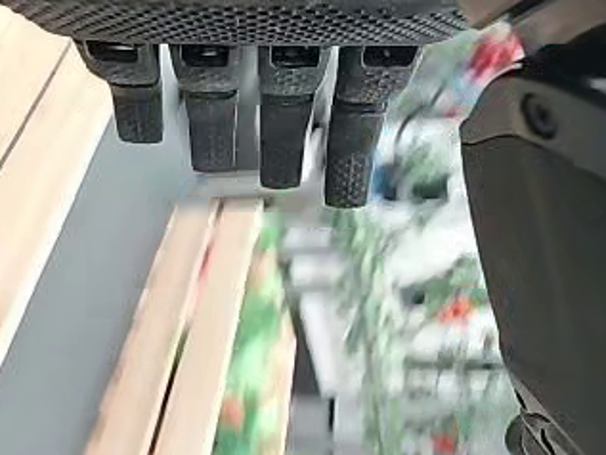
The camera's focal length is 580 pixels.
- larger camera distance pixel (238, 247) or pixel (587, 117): pixel (238, 247)
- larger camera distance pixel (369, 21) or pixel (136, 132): pixel (136, 132)
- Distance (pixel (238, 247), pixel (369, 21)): 676 millimetres
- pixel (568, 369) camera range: 81 millimetres
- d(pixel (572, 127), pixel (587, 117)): 2 millimetres
